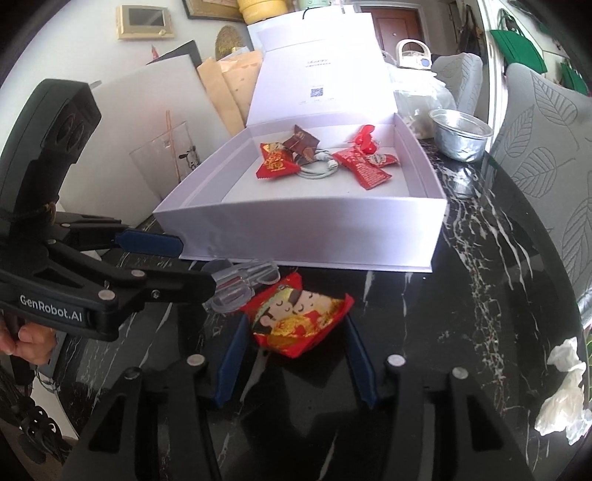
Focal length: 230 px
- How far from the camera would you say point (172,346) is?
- 14.3 centimetres.
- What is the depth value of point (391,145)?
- 27.3 centimetres.
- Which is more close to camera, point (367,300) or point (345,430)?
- Point (345,430).
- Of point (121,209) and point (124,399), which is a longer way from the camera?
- Point (121,209).
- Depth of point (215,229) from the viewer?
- 16.4 centimetres.
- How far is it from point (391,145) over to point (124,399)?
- 36.0 centimetres.
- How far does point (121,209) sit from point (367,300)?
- 35.6 centimetres.
